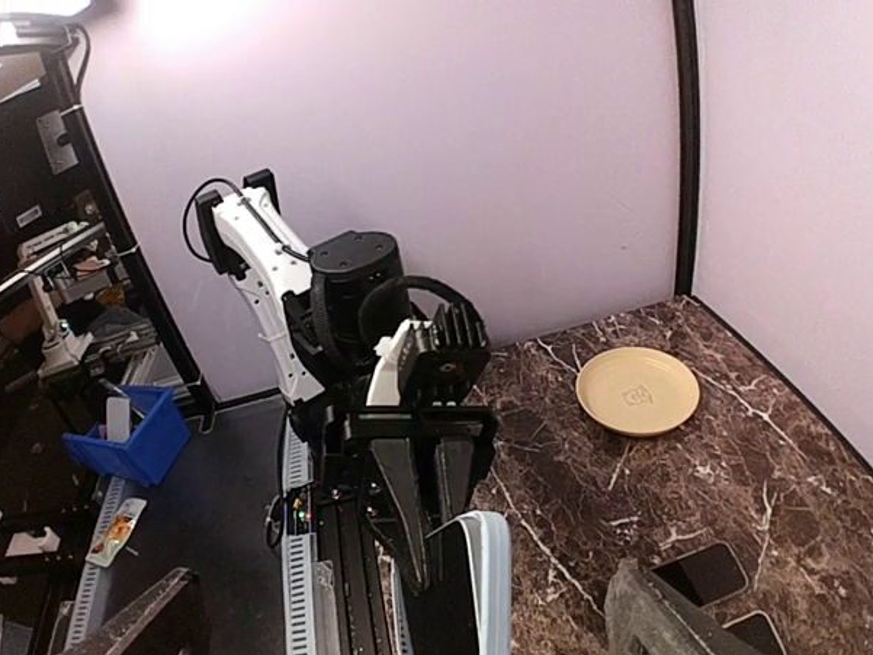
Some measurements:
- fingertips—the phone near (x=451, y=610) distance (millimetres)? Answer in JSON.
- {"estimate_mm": 114}
